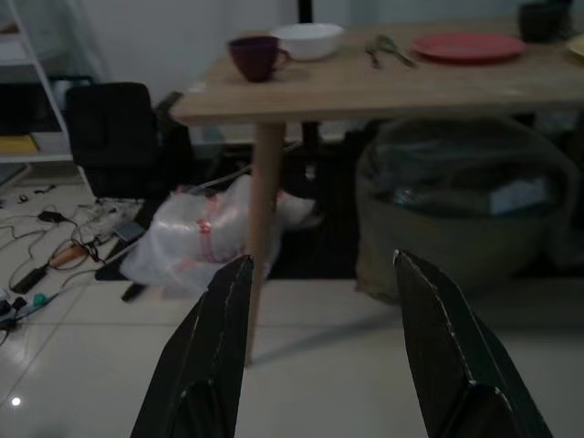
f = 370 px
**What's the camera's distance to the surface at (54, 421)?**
88.0 centimetres.

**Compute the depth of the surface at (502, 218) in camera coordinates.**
82.8 centimetres.

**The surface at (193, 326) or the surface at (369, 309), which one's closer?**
The surface at (193, 326).

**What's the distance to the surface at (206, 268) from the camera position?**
111.5 centimetres.

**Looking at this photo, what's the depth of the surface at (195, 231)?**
109.8 centimetres.

